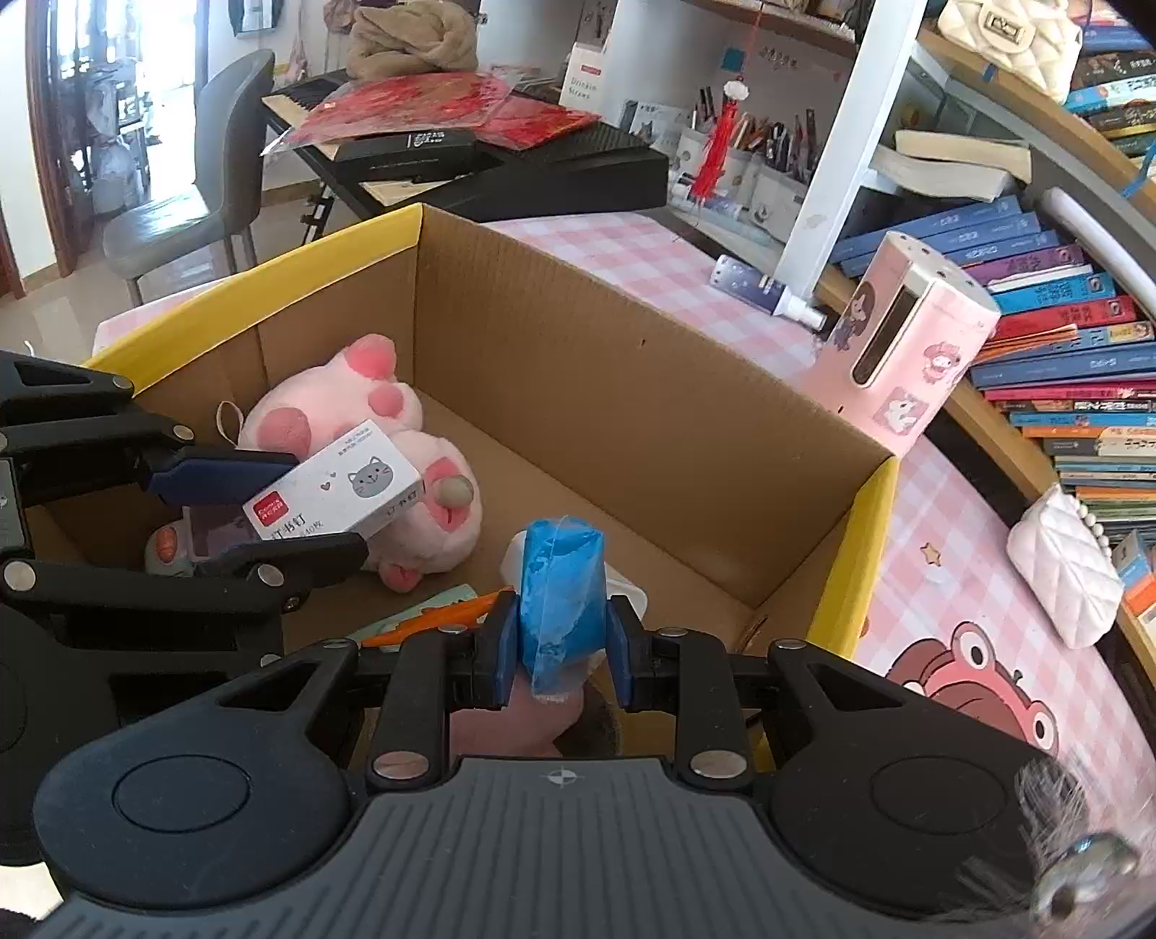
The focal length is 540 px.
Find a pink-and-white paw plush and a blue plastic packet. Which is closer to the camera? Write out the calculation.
Pink-and-white paw plush: pixel (323, 402), depth ≈ 18.7 cm
Blue plastic packet: pixel (563, 568), depth ≈ 13.2 cm
Comparison: 13.2 < 18.7
Closer: blue plastic packet
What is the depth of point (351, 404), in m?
0.195
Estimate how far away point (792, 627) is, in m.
0.169
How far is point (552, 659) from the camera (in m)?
0.122
